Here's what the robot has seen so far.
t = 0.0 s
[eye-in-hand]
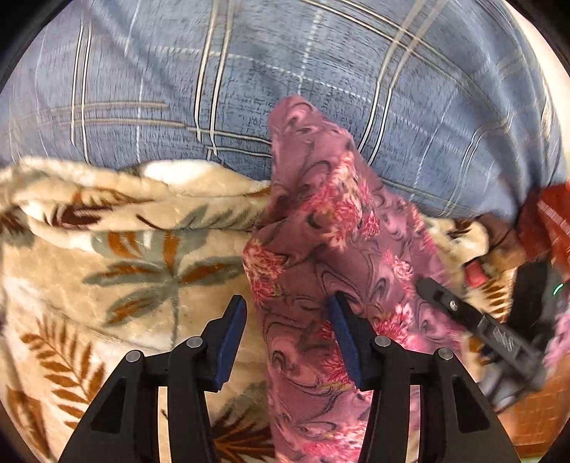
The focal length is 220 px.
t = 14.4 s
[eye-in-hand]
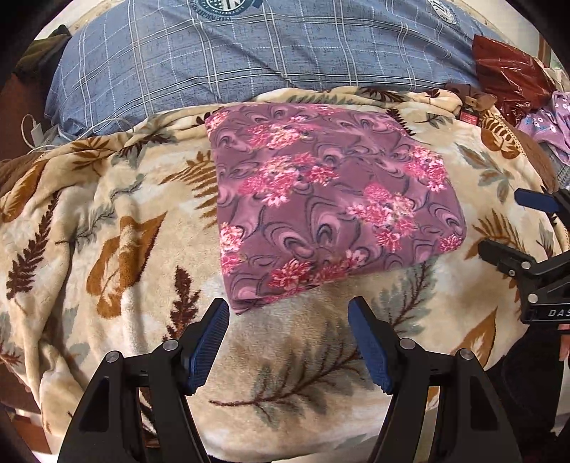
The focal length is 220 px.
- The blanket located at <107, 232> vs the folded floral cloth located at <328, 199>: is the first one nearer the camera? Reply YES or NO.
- NO.
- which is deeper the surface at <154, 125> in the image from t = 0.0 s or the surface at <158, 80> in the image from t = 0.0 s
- The surface at <154, 125> in the image from t = 0.0 s.
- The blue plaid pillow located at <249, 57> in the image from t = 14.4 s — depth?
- ~37.4 cm.
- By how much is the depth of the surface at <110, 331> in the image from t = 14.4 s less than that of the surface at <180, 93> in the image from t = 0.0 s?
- 4.5 cm.
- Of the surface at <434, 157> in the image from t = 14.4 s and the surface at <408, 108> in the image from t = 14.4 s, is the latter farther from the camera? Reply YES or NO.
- YES.
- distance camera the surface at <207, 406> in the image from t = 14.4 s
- ~14.4 cm.
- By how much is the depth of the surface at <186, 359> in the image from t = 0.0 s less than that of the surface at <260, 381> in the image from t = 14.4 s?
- 9.2 cm.
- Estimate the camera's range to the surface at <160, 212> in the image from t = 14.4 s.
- ~26.6 cm.
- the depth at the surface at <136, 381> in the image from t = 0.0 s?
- ~5.2 cm.
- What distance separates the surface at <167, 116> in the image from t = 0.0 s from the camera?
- ~24.8 cm.
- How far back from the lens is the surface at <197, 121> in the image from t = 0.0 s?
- ~25.9 cm.
